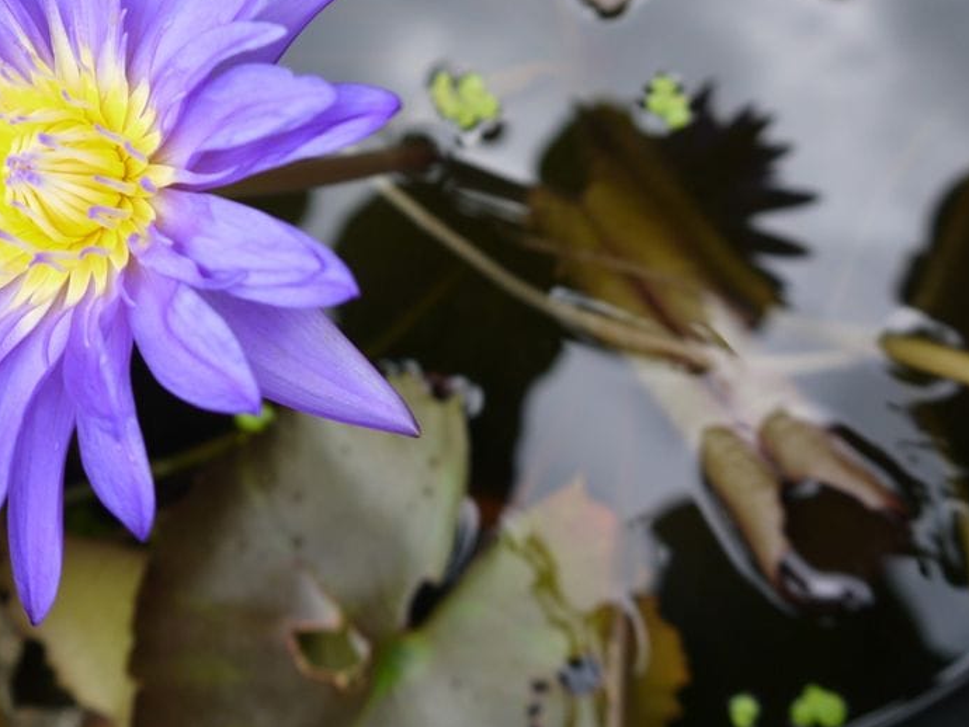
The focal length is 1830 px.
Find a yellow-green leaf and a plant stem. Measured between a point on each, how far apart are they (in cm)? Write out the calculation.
Yellow-green leaf: at (96, 625), depth ≈ 31.4 cm
Plant stem: at (544, 302), depth ≈ 32.0 cm
Difference in the image plane ≈ 9.5 cm
Depth difference = 32.0 - 31.4 = 0.6 cm
Straight-line distance = √(difference in the image plane² + depth difference²) = √(9.5² + 0.6²) = 9.5 cm
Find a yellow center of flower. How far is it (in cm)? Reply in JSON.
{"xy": [51, 181], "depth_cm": 24.7}
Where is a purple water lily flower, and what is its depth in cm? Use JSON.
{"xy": [24, 177], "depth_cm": 25.1}
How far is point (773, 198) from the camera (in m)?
0.327
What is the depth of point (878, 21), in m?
0.328
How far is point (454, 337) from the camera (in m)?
0.324
